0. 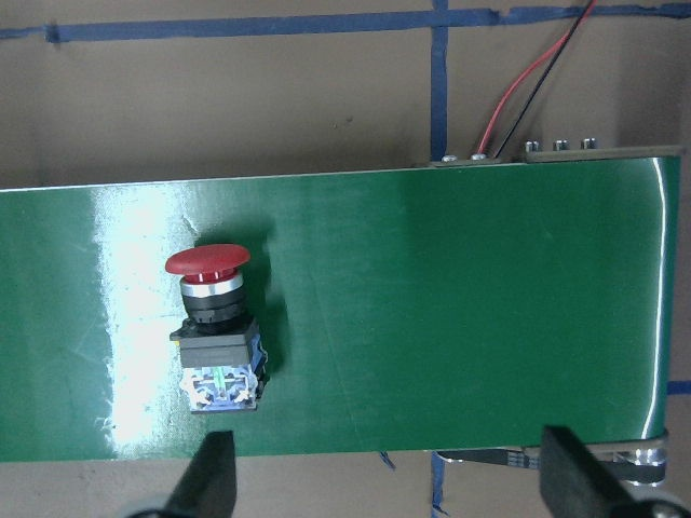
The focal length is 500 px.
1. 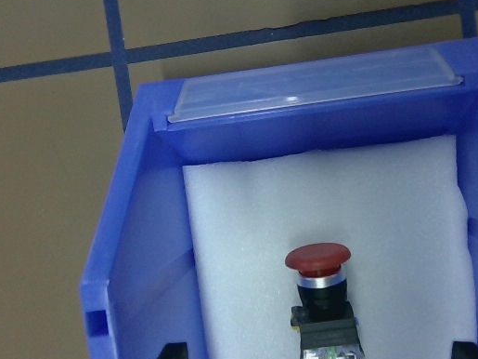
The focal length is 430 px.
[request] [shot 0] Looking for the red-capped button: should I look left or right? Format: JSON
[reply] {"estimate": "left"}
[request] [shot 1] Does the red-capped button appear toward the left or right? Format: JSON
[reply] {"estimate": "right"}
